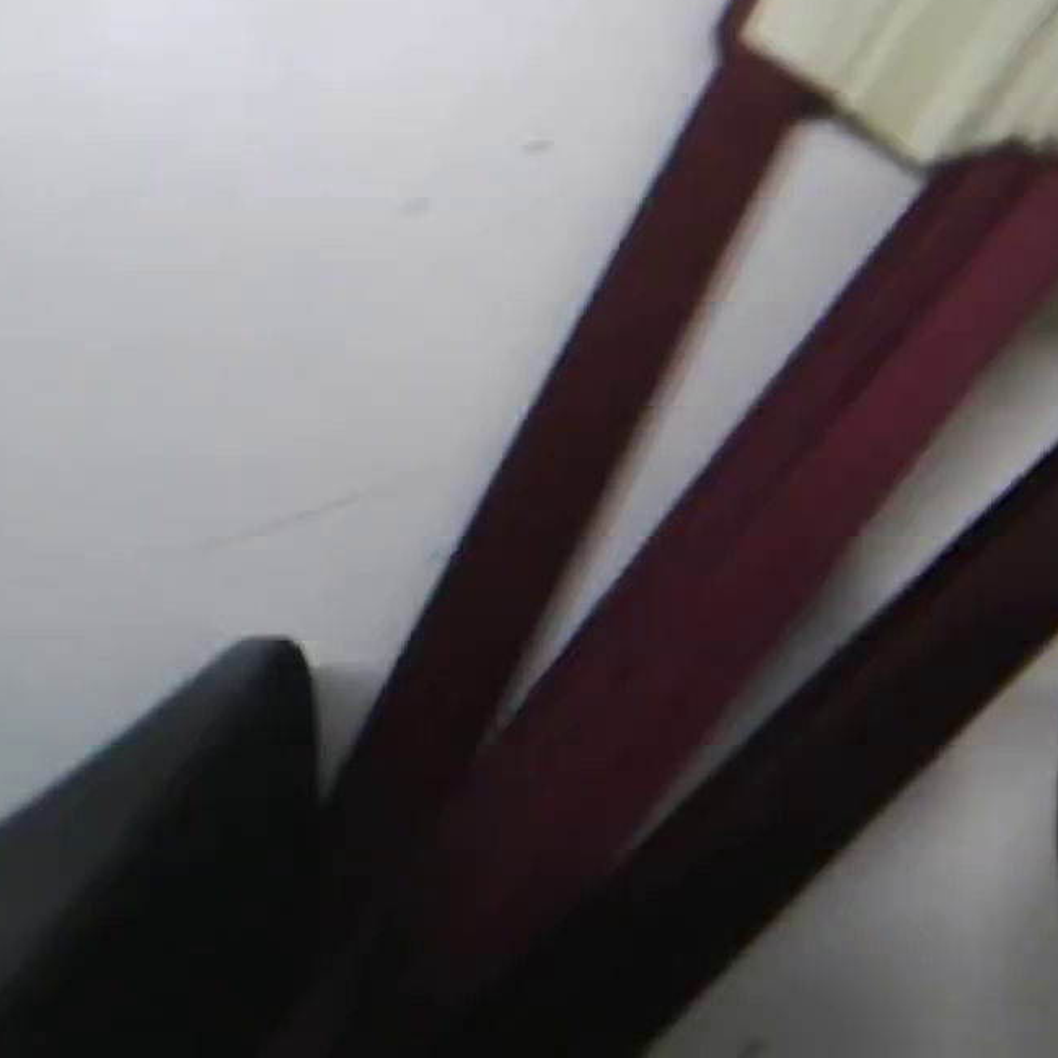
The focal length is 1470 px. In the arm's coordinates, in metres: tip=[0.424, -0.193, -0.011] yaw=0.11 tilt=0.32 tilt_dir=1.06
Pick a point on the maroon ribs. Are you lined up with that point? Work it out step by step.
Maroon ribs: pixel (781, 506)
Spot straight below the gripper: (663, 701)
Offset right in the image ≈ 0.010 m
Offset up in the image ≈ 0.017 m
Image right, in the arm's axes = (cos(yaw), sin(yaw)) = (cos(0.11), sin(0.11)) = (0.994, 0.110)
Image up, in the arm's axes = (-sin(yaw), cos(yaw)) = (-0.110, 0.994)
Move = offset right · image right + offset up · image up = 0.010 · (0.994, 0.110) + 0.017 · (-0.110, 0.994) = (0.008, 0.018) m
Goal = tip + move = (0.424, -0.193) + (0.008, 0.018) = (0.432, -0.175) m
Distance to move = √(0.008² + 0.018²) = 0.01970 m
Lined up (within 0.02 m)? 0.01970 < 0.02, so yes
